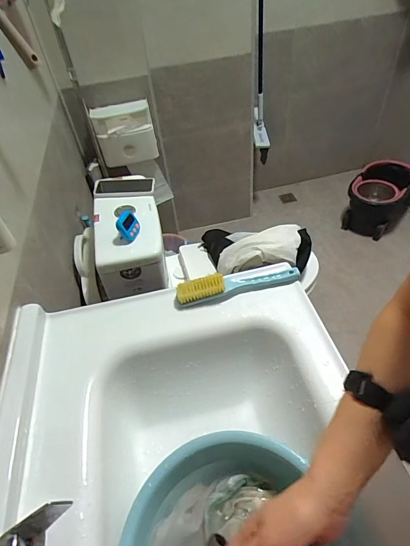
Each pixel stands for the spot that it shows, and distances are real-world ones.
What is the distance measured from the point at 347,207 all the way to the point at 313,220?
263 mm

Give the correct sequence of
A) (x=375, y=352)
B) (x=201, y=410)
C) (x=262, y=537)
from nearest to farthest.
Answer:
1. (x=262, y=537)
2. (x=375, y=352)
3. (x=201, y=410)

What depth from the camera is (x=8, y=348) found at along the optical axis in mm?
529

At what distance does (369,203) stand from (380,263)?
33.7 cm

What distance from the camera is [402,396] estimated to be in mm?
315

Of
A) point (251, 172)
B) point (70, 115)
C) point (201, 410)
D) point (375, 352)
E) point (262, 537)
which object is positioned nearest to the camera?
point (262, 537)

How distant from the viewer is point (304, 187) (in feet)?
7.732

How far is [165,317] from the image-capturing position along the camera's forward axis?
60.8cm

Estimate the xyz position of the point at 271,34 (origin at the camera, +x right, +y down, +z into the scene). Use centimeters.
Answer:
(37.4, -135.2, 191.3)

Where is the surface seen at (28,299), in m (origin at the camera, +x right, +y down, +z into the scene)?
(-0.325, 0.048, 0.623)

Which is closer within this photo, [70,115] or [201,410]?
[201,410]

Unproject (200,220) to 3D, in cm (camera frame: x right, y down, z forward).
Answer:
(-2.5, -30.8, 199.1)

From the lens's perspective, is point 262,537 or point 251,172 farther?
point 251,172

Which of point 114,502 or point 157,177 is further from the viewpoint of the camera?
point 157,177

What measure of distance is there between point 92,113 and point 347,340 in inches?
54.45

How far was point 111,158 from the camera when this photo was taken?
1.380m

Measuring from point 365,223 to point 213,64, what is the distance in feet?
3.678

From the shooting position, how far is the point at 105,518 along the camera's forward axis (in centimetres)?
42.8

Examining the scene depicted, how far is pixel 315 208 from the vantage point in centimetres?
218.8

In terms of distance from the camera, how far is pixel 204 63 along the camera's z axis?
1.488 meters

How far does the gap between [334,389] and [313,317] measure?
0.455ft

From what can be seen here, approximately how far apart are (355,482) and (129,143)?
1348 millimetres

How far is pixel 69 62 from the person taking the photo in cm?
111.9
